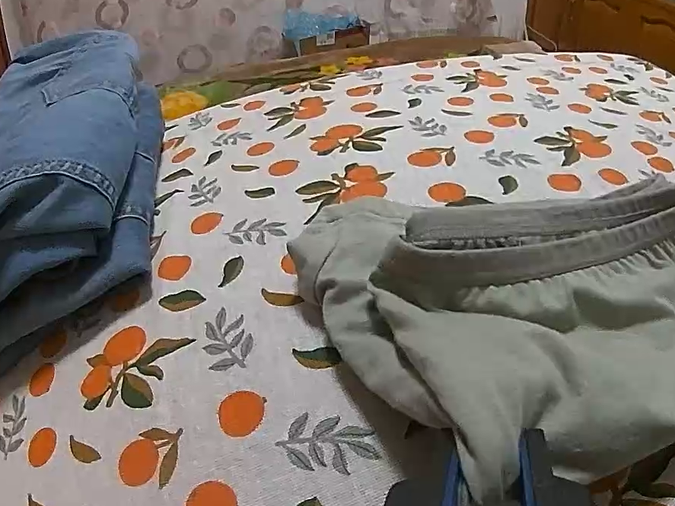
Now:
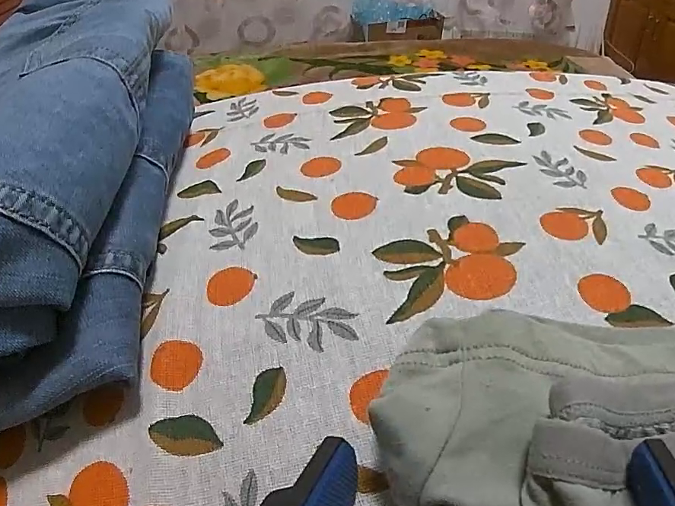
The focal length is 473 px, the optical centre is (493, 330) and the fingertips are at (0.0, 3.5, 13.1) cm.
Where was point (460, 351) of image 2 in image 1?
[341, 218]
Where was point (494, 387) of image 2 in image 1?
[359, 229]
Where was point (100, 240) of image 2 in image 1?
[121, 198]
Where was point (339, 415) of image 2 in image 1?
[275, 273]
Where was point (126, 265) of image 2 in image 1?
[139, 213]
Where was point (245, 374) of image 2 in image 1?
[218, 263]
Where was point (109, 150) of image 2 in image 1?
[124, 143]
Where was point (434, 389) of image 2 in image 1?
[324, 236]
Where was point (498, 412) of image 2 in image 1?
[361, 239]
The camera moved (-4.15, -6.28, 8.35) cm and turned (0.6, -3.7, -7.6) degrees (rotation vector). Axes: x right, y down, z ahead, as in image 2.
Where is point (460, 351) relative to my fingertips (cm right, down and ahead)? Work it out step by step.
Match in image 1: (341, 218)
Lens distortion: too large to triangulate
Depth ~ 12.7 cm
Right of the camera = (x - centre x) * depth / focal length = (460 - 493) * 12.7 / 473 = -0.9 cm
Down from the camera = (y - centre y) * depth / focal length = (351 - 330) * 12.7 / 473 = 0.6 cm
Offset = (right, down, depth) - fingertips = (-0.9, 0.6, 12.7) - (0.0, 3.5, 13.1) = (-0.9, -2.9, -0.4) cm
Between the fingers? no
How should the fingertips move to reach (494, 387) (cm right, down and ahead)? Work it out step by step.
Match in image 1: (359, 229)
Lens distortion: small
With the camera's turn undone = (359, 229) rotated by (-0.6, 3.7, 7.6) degrees = (405, 221)
Shift in y = 221 - 387 = -166 px
Pixels from centre = 221 - 330 = -109 px
Depth = (focal length * move down - pixels from centre * move ahead) / shift = (473 * (-6.28) - (-109) * 8.35) / (-166) = (-2970.44 - (-910.15)) / (-166) = -2060.29 / (-166) = 12.4 cm
Right of the camera = (x - centre x) * depth / focal length = (494 - 493) * 12.4 / 473 = 0.0 cm
Down from the camera = (y - centre y) * depth / focal length = (387 - 330) * 12.4 / 473 = 1.5 cm
Offset = (right, down, depth) - fingertips = (0.0, 1.5, 12.4) - (0.0, 3.5, 13.1) = (0.0, -2.0, -0.7) cm
Between the fingers? no
